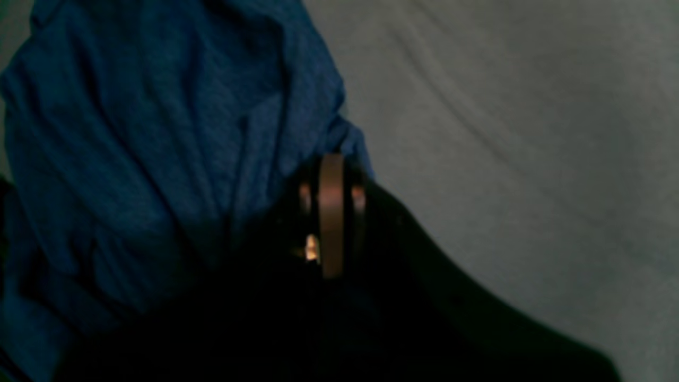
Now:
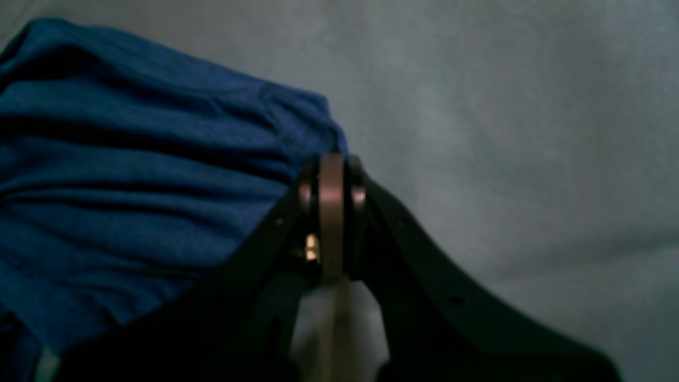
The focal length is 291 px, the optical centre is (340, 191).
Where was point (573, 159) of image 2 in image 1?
out of view
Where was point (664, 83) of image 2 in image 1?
out of view
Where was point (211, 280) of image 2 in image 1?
on the gripper
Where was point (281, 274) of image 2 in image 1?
on the gripper
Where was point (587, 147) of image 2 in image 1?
out of view
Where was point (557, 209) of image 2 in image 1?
out of view
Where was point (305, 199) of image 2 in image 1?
on the gripper
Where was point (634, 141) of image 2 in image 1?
out of view
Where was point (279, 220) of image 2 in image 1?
on the gripper
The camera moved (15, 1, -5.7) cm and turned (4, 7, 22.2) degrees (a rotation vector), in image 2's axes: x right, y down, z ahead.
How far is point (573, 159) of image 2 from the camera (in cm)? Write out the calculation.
Same point in image 1: out of view, so can't triangulate
Depth ≈ 11.1 cm
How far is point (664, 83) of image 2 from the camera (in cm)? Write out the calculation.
Same point in image 1: out of view, so can't triangulate
Depth ≈ 10.2 cm
